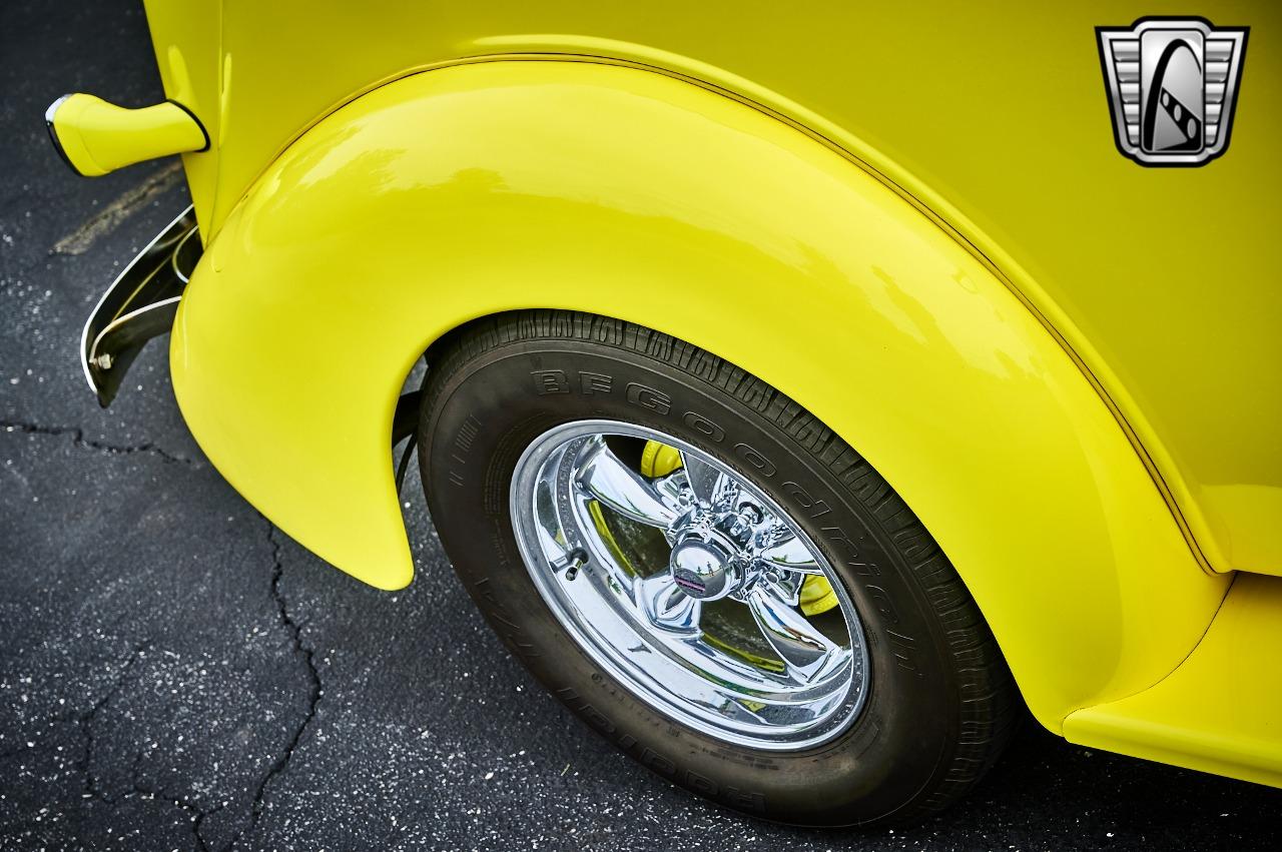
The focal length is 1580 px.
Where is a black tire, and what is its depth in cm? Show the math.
Pixel: (889, 587)
Edges: (434, 351), (983, 772)
Size in pixels = √((983 − 434)² + (772 − 351)²) = 692 px
Physical size ≈ 59.5 cm
Depth = focal length × physical size ÷ size in pixels = 1580 × 59.5 ÷ 692 = 135.9 cm
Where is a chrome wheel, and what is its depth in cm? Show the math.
Pixel: (687, 587)
Edges: (529, 449), (849, 723)
Size in pixels = √((849 − 529)² + (723 − 449)²) = 421 px
Physical size ≈ 40.7 cm
Depth = focal length × physical size ÷ size in pixels = 1580 × 40.7 ÷ 421 = 152.7 cm
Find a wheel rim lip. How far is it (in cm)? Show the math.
Pixel: (653, 676)
Edges: (514, 471), (834, 737)
Size in pixels = √((834 − 514)² + (737 − 471)²) = 416 px
Physical size ≈ 39.7 cm
Depth = focal length × physical size ÷ size in pixels = 1580 × 39.7 ÷ 416 = 150.8 cm
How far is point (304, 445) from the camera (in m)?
1.472
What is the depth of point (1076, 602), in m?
1.226
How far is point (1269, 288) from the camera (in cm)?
112.7
